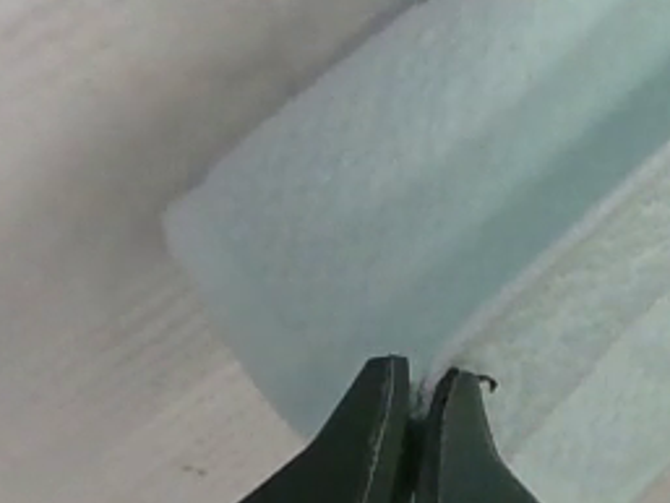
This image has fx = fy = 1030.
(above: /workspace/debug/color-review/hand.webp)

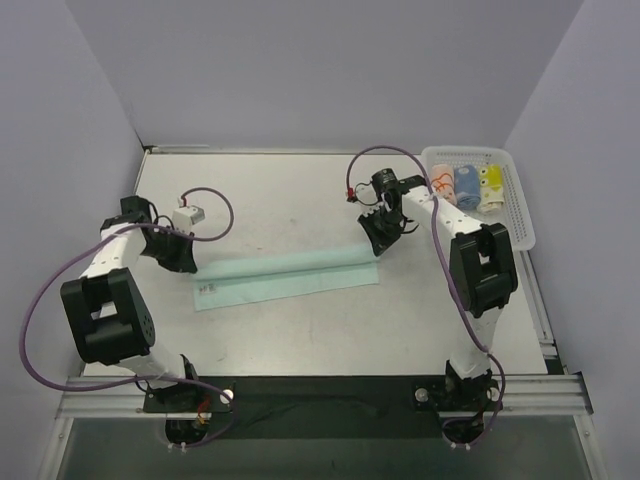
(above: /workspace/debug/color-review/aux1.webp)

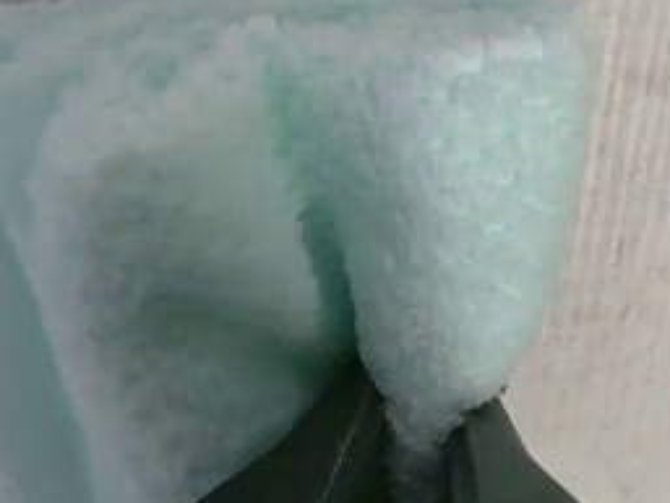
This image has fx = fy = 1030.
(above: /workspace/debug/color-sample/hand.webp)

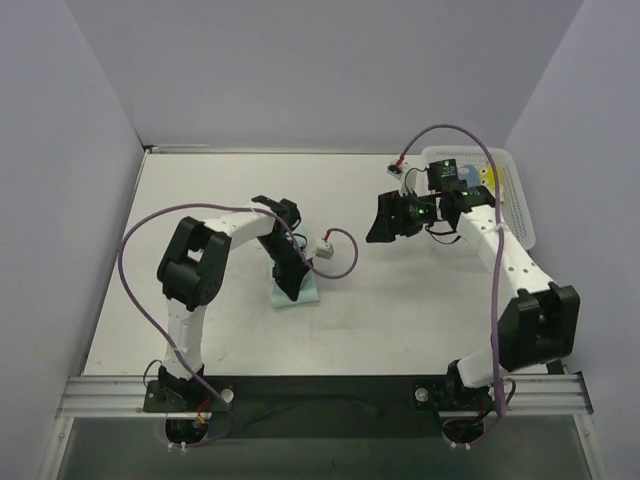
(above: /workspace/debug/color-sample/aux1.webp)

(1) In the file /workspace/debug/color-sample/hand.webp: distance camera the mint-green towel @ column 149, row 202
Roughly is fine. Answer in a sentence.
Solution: I'd estimate 12 centimetres.
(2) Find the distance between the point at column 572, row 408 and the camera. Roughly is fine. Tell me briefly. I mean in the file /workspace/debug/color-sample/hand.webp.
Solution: Approximately 19 centimetres.
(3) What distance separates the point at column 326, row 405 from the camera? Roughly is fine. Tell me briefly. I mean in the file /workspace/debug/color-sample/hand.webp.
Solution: 12 centimetres from the camera.
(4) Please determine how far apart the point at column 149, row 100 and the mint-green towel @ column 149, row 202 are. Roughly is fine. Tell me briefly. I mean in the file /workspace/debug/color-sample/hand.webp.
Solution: About 1 centimetre, straight-line.
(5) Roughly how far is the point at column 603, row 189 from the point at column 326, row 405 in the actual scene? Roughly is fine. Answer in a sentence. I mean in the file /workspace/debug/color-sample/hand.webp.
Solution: It comes to 8 centimetres.
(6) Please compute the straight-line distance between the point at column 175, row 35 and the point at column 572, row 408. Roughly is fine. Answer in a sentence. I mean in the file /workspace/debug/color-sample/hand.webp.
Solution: I get 11 centimetres.
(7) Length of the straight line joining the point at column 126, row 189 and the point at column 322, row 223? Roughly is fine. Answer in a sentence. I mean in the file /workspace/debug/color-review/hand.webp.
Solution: I'd say 4 centimetres.
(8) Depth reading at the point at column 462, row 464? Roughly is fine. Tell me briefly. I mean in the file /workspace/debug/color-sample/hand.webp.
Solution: Roughly 11 centimetres.
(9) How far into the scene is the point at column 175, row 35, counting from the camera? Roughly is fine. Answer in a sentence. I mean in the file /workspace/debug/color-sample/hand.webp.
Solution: The camera is 12 centimetres from the point at column 175, row 35.
